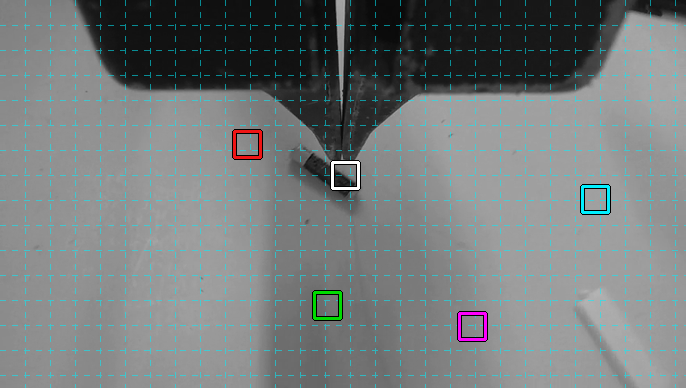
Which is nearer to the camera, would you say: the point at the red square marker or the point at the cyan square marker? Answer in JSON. {"result": "point at the red square marker"}
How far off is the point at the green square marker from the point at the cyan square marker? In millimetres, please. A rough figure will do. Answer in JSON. {"result_mm": 208}
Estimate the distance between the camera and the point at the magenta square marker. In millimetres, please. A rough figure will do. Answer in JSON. {"result_mm": 186}
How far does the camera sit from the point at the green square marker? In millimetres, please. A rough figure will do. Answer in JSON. {"result_mm": 171}
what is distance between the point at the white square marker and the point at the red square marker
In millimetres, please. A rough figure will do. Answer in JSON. {"result_mm": 57}
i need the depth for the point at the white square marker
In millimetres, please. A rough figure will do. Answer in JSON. {"result_mm": 195}
